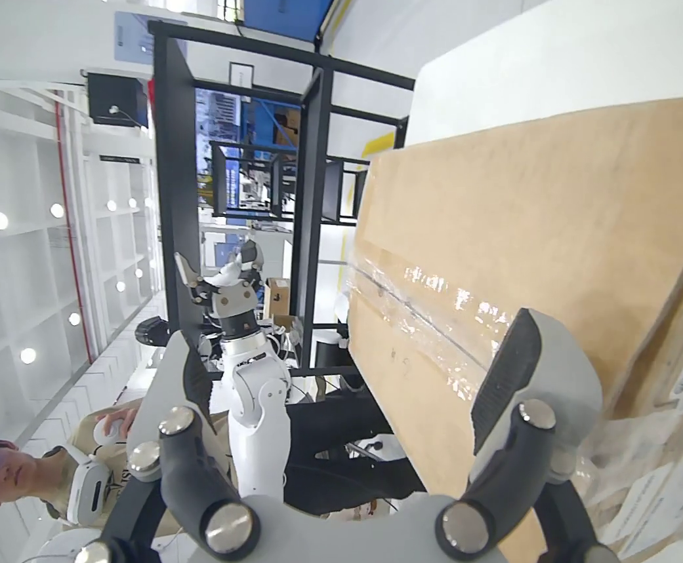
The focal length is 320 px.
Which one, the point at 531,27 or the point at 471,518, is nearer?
the point at 471,518

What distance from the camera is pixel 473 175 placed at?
0.611 ft

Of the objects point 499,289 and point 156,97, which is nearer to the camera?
point 499,289

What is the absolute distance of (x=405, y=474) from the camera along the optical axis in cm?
102.1

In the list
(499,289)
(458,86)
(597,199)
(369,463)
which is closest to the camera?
(597,199)

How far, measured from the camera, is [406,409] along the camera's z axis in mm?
259

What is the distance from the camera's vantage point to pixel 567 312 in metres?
0.124

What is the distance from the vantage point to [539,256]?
140mm

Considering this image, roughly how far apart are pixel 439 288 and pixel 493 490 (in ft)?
0.544

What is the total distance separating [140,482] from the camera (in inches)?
2.89

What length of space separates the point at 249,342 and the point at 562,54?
0.568 meters

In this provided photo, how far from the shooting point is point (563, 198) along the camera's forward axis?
13.0 centimetres

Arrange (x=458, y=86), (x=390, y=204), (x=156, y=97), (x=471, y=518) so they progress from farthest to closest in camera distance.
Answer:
1. (x=156, y=97)
2. (x=458, y=86)
3. (x=390, y=204)
4. (x=471, y=518)

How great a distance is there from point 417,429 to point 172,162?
0.743m

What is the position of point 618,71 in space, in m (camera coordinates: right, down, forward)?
(0.231, -0.177, 0.240)

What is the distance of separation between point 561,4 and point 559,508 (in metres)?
0.439

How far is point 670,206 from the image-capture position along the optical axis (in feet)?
0.301

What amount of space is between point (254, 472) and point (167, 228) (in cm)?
53.2

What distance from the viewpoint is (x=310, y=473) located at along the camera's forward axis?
2.872 feet

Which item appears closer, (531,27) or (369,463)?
(531,27)

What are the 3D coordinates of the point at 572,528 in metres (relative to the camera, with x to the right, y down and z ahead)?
(0.052, 0.056, 0.063)

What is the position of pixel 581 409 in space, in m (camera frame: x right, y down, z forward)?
(0.055, 0.030, 0.067)

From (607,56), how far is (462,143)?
19.6cm
